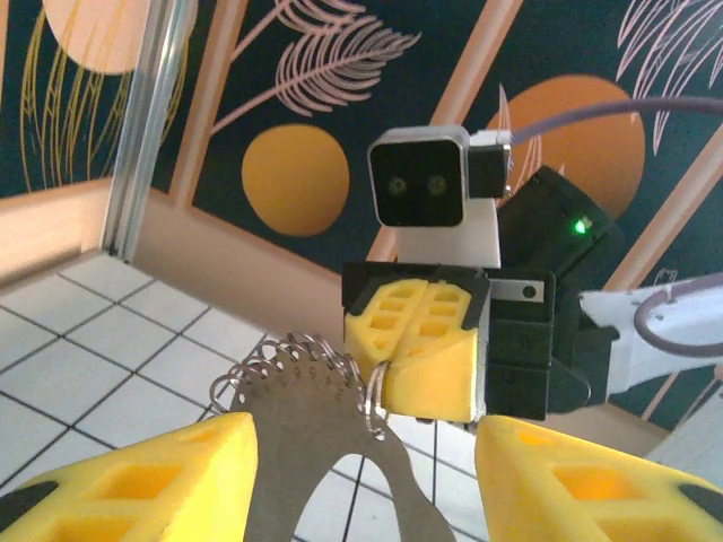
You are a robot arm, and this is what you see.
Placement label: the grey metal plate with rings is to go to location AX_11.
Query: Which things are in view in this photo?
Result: In view are a robot arm with yellow gripper fingers, a grey metal plate with rings, a white tiled surface, a metal post, and a dark wall covering with leaf and circle designs.
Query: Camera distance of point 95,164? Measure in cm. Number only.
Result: 66.3
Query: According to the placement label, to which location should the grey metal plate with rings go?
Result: The grey metal plate with rings should go to location AX_11.
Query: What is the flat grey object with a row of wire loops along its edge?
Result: It is a flat metal plate with metal rings attached along its edge.
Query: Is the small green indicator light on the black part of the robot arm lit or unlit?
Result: Lit
